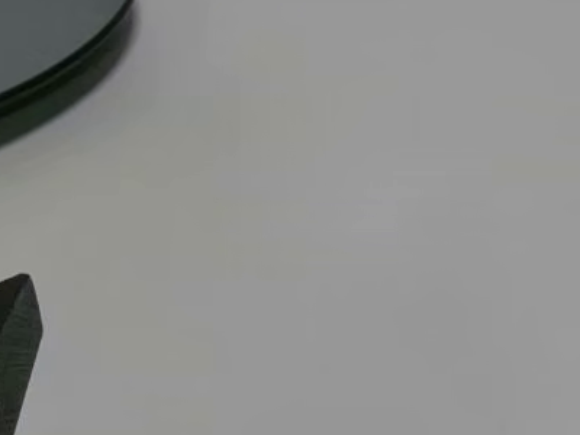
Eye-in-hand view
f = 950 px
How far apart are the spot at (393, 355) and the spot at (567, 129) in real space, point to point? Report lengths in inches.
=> 5.1in
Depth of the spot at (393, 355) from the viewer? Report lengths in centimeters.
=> 24.6cm
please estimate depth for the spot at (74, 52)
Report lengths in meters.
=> 0.357m
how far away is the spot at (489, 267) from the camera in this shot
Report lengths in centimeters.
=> 27.5cm
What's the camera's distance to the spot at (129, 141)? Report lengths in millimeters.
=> 342mm
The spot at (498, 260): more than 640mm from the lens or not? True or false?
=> False
